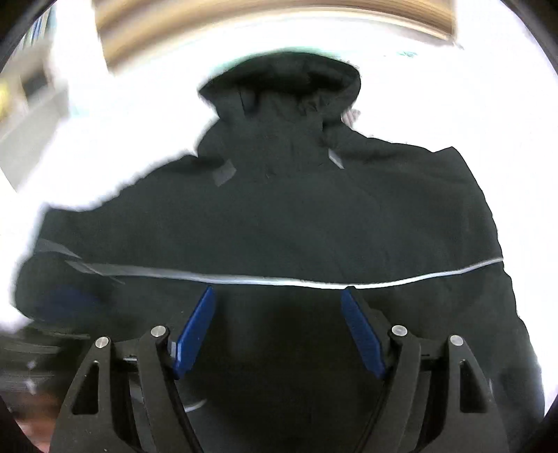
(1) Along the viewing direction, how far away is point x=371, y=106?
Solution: 32.0 cm
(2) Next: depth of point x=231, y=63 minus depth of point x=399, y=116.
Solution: 7.5 cm
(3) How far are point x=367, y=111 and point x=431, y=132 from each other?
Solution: 11.8 cm
